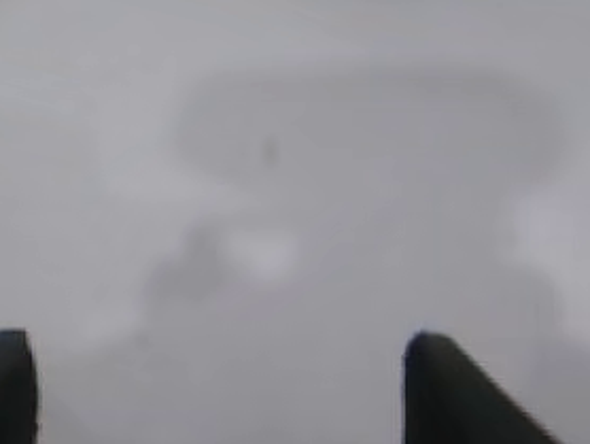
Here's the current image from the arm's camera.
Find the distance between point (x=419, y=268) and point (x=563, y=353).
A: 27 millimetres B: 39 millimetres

B

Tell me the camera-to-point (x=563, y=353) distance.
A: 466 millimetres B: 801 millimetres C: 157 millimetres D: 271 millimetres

D

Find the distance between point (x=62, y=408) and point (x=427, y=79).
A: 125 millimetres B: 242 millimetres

A

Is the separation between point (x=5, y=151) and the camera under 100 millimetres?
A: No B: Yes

A

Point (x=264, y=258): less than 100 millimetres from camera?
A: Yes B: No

B

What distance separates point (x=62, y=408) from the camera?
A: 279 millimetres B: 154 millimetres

A

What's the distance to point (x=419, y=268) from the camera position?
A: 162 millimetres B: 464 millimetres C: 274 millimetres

C

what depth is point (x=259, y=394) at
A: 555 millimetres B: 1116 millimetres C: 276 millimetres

C

